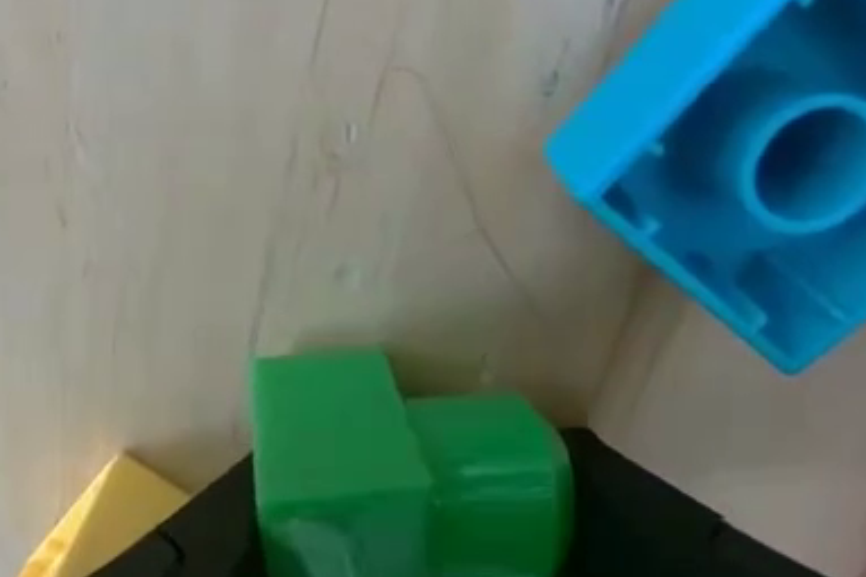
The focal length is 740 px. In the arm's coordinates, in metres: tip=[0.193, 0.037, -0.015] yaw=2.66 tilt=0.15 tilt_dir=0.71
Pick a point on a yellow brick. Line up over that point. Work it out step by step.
Yellow brick: at (93, 537)
Spot straight below the gripper: (408, 463)
Error right in the image ≈ -0.042 m
Error up in the image ≈ -0.002 m
Image right, in the arm's axes = (cos(yaw), sin(yaw)) = (cos(2.66), sin(2.66)) = (-0.886, 0.463)
Image up, in the arm's axes = (-sin(yaw), cos(yaw)) = (-0.463, -0.886)
Move = error right × image right + error up × image up = -0.042 × (-0.886, 0.463) + (-0.002) × (-0.463, -0.886) = (0.038, -0.018) m
Target = tip + move = (0.193, 0.037) + (0.038, -0.018) = (0.231, 0.019) m
Length of the move = √(0.038² + (-0.018)²) = 0.042 m
Lined up already (within 0.02 m)? 0.042 ≥ 0.02, so no
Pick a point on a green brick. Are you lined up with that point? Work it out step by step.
Green brick: at (390, 521)
Spot straight below the gripper: (408, 463)
Error right in the image ≈ -0.003 m
Error up in the image ≈ 0.017 m, ignoring height (the point only appears below the landing spot because of the viewpoint)
Image right, in the arm's axes = (cos(yaw), sin(yaw)) = (cos(2.66), sin(2.66)) = (-0.886, 0.463)
Image up, in the arm's axes = (-sin(yaw), cos(yaw)) = (-0.463, -0.886)
Move = error right × image right + error up × image up = -0.003 × (-0.886, 0.463) + 0.017 × (-0.463, -0.886) = (-0.005, -0.016) m
Target = tip + move = (0.193, 0.037) + (-0.005, -0.016) = (0.188, 0.021) m
Length of the move = √((-0.005)² + (-0.016)²) = 0.017 m
Lined up (within 0.02 m)? 0.017 < 0.02, so yes
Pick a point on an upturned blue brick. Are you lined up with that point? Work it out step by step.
Upturned blue brick: at (787, 148)
Spot straight below the gripper: (408, 463)
Error right in the image ≈ 0.035 m
Error up in the image ≈ 0.051 m
Image right, in the arm's axes = (cos(yaw), sin(yaw)) = (cos(2.66), sin(2.66)) = (-0.886, 0.463)
Image up, in the arm's axes = (-sin(yaw), cos(yaw)) = (-0.463, -0.886)
Move = error right × image right + error up × image up = 0.035 × (-0.886, 0.463) + 0.051 × (-0.463, -0.886) = (-0.055, -0.029) m
Target = tip + move = (0.193, 0.037) + (-0.055, -0.029) = (0.138, 0.008) m
Length of the move = √((-0.055)² + (-0.029)²) = 0.062 m
Lined up (within 0.02 m)? 0.062 ≥ 0.02, so no
